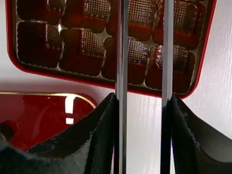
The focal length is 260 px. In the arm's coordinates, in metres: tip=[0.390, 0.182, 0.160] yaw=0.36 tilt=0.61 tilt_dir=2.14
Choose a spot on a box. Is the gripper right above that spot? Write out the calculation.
Box: at (211, 8)
Going straight down, the gripper lands at: (163, 51)
Gap right in the picture ≈ 0.043 m
Gap up in the picture ≈ 0.048 m
Picture right, in the arm's axes = (cos(yaw), sin(yaw)) = (cos(0.36), sin(0.36)) = (0.936, 0.352)
Picture up, in the arm's axes = (-sin(yaw), cos(yaw)) = (-0.352, 0.936)
Move = gap right · picture right + gap up · picture up = 0.043 · (0.936, 0.352) + 0.048 · (-0.352, 0.936) = (0.023, 0.060) m
New position = tip + move = (0.390, 0.182) + (0.023, 0.060) = (0.413, 0.242) m
Distance to move = √(0.023² + 0.060²) = 0.064 m
Lined up (within 0.02 m)? 0.064 ≥ 0.02, so no
